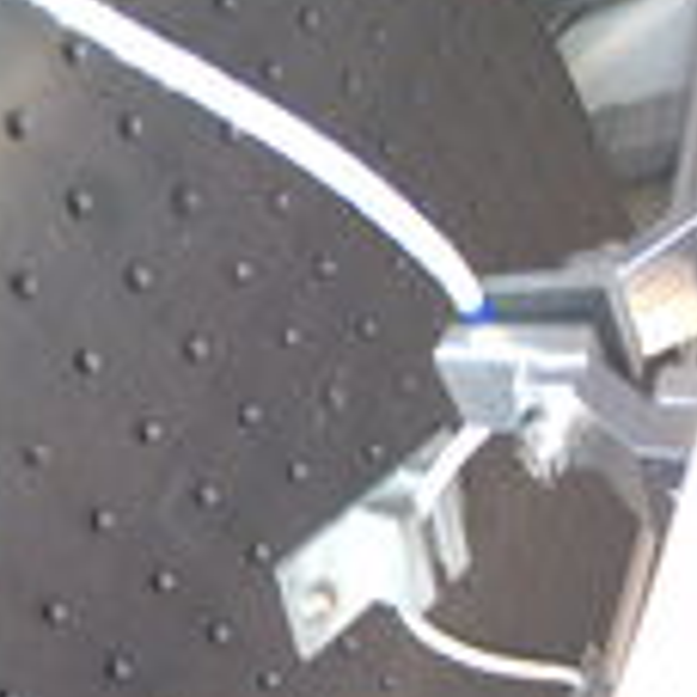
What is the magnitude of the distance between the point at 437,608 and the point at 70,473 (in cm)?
15.1

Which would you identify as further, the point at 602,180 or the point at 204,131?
the point at 602,180

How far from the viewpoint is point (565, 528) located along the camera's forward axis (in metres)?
0.31

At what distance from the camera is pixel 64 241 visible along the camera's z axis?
0.17 meters

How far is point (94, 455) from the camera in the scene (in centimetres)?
17.1

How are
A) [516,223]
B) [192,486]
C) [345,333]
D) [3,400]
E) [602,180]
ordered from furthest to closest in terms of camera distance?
[602,180]
[516,223]
[345,333]
[192,486]
[3,400]

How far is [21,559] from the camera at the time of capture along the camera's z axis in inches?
6.18

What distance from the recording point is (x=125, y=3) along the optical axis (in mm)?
178

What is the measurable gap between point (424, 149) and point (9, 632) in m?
0.20

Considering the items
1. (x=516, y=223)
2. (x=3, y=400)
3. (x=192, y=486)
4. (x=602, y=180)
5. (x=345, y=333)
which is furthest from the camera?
(x=602, y=180)

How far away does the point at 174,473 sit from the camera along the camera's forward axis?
18.6cm

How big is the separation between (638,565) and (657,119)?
0.53 metres

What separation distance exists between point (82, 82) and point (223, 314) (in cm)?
6.8

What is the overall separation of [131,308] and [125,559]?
0.178 ft

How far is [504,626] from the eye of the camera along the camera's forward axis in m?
0.28

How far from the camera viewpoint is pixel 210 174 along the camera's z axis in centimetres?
19.6

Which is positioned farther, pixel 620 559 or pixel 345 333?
pixel 620 559

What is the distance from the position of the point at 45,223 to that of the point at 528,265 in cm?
21.2

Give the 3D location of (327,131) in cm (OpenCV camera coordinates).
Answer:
(-0.7, -5.7, 22.4)

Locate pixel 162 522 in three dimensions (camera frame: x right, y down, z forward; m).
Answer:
(-0.055, 0.038, 0.183)

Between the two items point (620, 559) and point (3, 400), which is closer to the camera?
point (3, 400)

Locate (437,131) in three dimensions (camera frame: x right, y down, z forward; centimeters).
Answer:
(3.6, -6.6, 25.8)

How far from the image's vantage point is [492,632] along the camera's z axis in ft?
0.90
